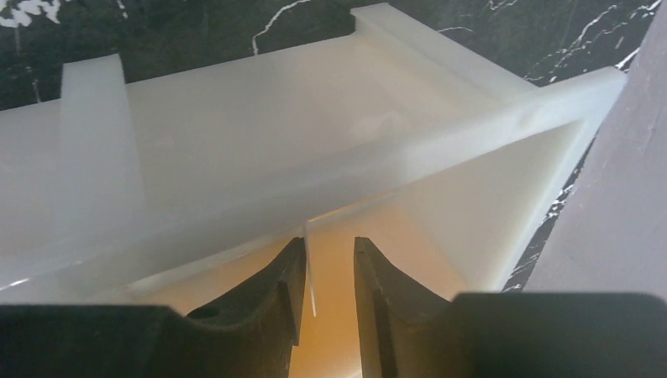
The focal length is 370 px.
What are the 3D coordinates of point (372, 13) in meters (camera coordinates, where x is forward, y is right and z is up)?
(0.136, 0.015, 0.065)

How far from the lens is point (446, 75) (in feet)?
0.33

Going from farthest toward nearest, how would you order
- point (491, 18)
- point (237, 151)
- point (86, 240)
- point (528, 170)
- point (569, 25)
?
point (569, 25) > point (491, 18) > point (528, 170) > point (237, 151) > point (86, 240)

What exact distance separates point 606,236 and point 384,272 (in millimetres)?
356

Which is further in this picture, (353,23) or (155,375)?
(353,23)

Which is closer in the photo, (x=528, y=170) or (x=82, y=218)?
(x=82, y=218)

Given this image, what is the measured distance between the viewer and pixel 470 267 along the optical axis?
0.17m

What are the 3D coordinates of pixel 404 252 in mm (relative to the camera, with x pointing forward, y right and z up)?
(187, 37, -33)

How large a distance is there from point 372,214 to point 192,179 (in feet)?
0.44

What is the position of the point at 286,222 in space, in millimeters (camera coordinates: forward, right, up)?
(74, -9, -7)

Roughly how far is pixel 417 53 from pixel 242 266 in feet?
0.44

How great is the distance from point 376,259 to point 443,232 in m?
0.08

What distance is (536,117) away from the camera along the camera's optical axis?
87mm

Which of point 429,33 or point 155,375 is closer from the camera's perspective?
point 155,375

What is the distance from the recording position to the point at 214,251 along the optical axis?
0.231 feet

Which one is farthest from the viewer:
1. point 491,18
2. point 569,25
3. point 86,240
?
point 569,25

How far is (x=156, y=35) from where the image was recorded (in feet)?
0.38

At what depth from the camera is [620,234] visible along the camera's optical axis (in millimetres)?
332

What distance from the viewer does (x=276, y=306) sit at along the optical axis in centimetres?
8.0

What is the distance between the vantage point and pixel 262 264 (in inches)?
7.53

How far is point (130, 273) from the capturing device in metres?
0.07

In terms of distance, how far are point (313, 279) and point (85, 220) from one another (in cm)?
12.4

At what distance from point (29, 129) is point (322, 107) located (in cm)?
8.3
